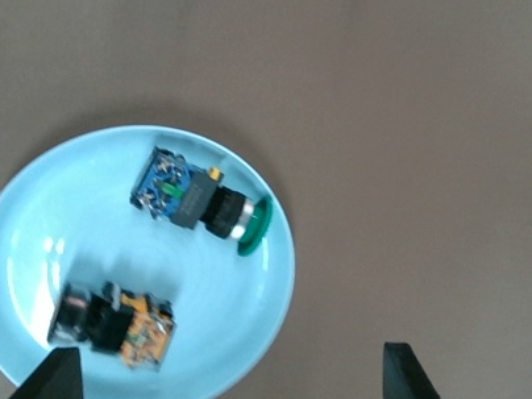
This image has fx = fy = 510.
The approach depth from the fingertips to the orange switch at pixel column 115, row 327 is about 123 millimetres.
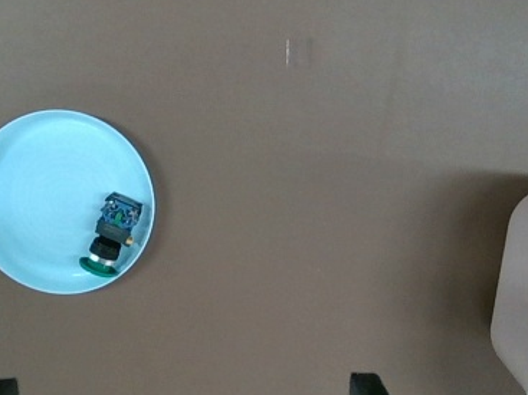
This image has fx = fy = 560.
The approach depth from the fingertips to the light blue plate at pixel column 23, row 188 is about 398 millimetres.
